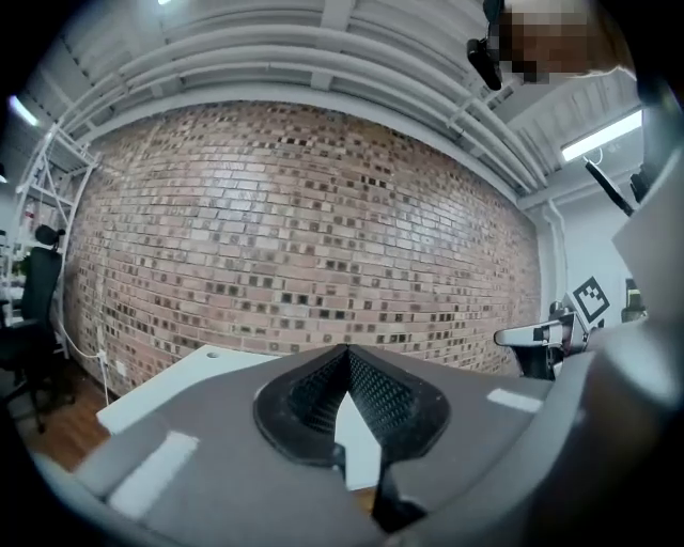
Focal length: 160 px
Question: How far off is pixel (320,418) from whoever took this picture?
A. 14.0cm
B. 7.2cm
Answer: B

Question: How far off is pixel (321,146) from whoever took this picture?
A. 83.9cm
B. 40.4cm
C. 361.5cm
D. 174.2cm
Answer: A

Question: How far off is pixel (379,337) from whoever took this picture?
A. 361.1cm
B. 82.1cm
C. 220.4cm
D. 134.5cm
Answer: B

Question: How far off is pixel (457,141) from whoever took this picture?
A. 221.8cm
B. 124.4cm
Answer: B

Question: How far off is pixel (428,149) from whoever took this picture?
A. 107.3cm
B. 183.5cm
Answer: A

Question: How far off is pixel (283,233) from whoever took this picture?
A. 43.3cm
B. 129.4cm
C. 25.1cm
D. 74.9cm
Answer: D

